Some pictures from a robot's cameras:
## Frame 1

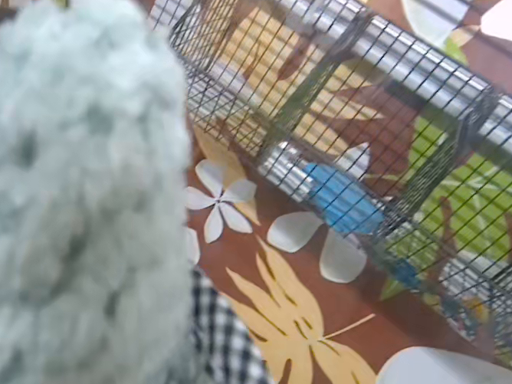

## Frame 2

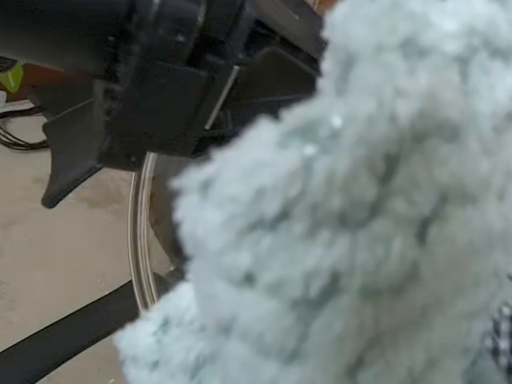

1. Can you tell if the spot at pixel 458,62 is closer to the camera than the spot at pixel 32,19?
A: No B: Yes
B
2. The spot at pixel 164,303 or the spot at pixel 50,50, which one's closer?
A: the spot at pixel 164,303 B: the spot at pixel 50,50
A
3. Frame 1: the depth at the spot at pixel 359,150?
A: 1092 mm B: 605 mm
B
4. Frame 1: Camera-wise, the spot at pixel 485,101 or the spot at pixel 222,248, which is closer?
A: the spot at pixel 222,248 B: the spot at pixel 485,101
B
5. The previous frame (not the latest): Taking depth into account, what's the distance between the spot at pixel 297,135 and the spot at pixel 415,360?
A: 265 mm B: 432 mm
A
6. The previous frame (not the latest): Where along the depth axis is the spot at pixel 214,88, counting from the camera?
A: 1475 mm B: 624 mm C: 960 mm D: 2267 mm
B
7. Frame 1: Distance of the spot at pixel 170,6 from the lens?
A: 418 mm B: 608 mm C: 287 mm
B
